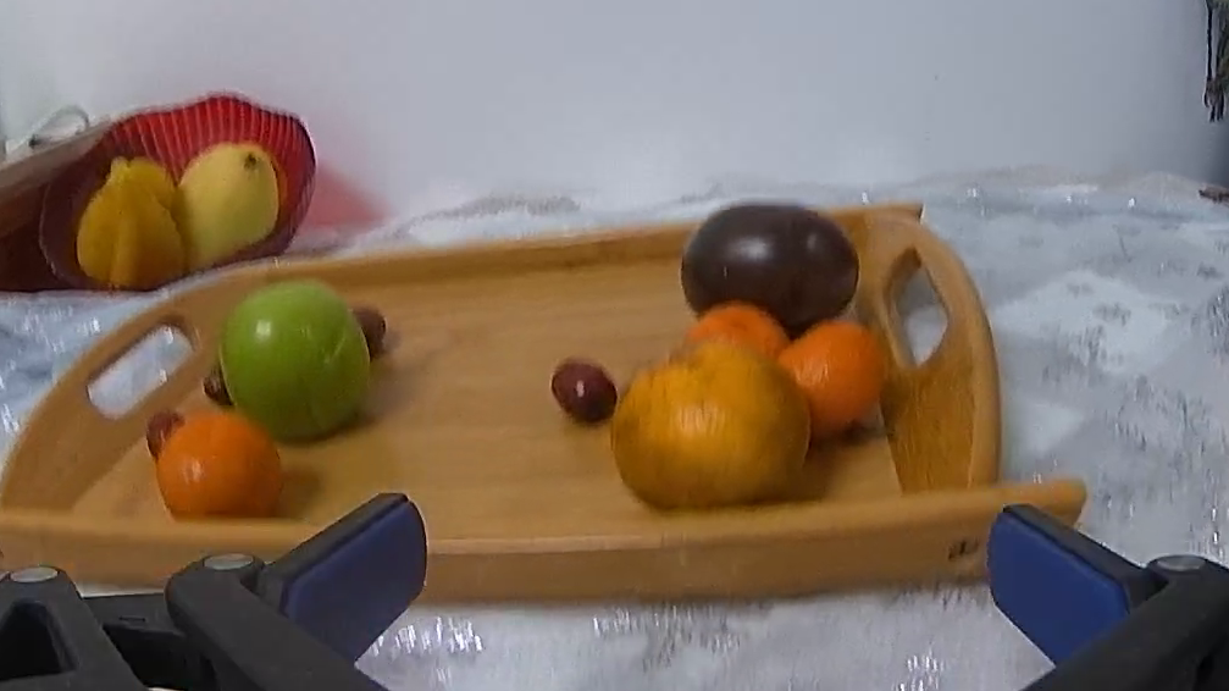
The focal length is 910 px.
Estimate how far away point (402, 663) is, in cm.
21.2
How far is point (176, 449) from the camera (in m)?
0.249
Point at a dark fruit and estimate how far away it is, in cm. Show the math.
Location: (778, 259)
Opposite edges: (687, 244), (855, 286)
Size in the image = sqrt((855 - 687)^2 + (286 - 244)^2) = 173 px
Actual size ≈ 6.4 cm
Distance = focal length * actual size / size in the image = 910 * 6.4 / 173 = 33.7 cm
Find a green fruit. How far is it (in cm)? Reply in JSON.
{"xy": [295, 347], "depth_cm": 29.8}
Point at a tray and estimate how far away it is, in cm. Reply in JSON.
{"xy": [526, 485], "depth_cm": 27.8}
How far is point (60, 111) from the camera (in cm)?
68.8
